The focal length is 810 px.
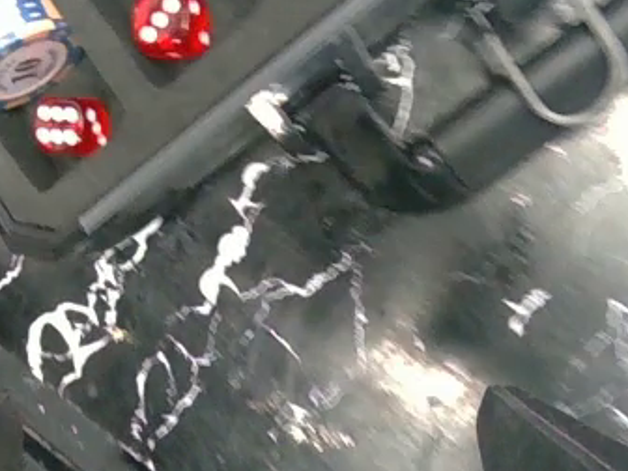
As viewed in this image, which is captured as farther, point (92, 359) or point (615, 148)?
point (92, 359)

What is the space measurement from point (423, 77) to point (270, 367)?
112mm

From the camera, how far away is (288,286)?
284mm

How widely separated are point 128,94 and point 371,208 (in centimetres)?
8.9

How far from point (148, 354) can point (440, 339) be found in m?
0.107

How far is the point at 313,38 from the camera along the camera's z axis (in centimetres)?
22.2

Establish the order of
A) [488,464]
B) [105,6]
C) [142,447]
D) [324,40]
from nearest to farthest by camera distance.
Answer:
[488,464] → [324,40] → [105,6] → [142,447]

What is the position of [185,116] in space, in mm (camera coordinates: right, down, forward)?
(-37, -34, 233)

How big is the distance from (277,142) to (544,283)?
3.93 inches

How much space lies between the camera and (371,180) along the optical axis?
24.9 centimetres

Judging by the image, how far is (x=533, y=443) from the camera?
0.394ft

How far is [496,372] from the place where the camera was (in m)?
0.269

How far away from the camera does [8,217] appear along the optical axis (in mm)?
250

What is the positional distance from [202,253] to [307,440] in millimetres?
77

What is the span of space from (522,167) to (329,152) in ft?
0.214

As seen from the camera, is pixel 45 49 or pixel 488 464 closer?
pixel 488 464

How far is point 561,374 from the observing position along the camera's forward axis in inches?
10.42

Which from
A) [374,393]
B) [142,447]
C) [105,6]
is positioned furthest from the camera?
[142,447]

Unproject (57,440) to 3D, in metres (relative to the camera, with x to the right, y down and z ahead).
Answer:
(-0.103, 0.082, 0.313)

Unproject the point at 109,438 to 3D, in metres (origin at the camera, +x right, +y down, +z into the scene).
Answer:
(-0.080, 0.079, 0.305)

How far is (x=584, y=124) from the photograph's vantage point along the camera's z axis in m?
0.259

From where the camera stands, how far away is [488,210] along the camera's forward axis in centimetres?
26.7

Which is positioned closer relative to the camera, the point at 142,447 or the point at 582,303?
the point at 582,303
